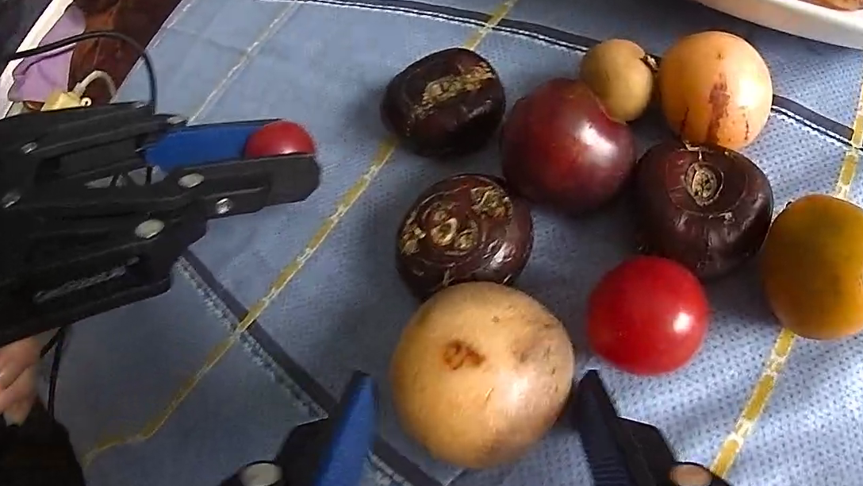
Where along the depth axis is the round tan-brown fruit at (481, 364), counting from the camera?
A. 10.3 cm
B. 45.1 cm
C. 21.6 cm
A
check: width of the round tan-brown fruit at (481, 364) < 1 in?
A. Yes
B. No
B
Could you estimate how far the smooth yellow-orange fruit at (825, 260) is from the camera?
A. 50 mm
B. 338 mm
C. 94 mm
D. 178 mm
C
